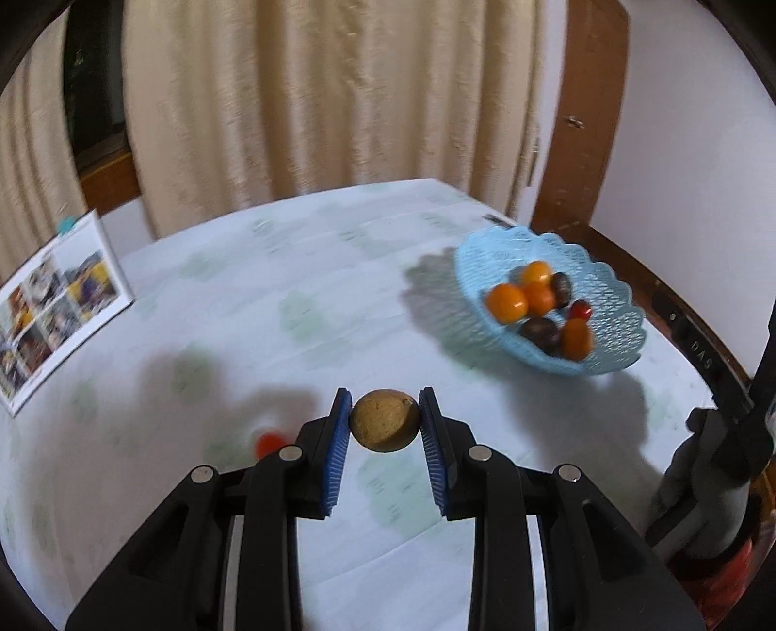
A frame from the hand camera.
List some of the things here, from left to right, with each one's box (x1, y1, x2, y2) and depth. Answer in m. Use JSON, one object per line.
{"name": "red cherry tomato", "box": [255, 431, 291, 460], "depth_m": 0.175}
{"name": "blue plastic basket", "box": [455, 226, 646, 375], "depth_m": 0.319}
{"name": "orange fruit", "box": [485, 283, 528, 325], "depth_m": 0.265}
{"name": "dark brown fruit", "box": [519, 317, 560, 356], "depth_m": 0.241}
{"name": "orange fruit", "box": [521, 261, 553, 285], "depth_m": 0.296}
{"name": "orange fruit", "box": [523, 281, 555, 317], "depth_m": 0.269}
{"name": "dark brown fruit", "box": [550, 272, 573, 308], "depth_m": 0.286}
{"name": "orange fruit", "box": [561, 318, 595, 362], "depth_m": 0.231}
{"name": "red cherry tomato", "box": [569, 300, 592, 321], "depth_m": 0.271}

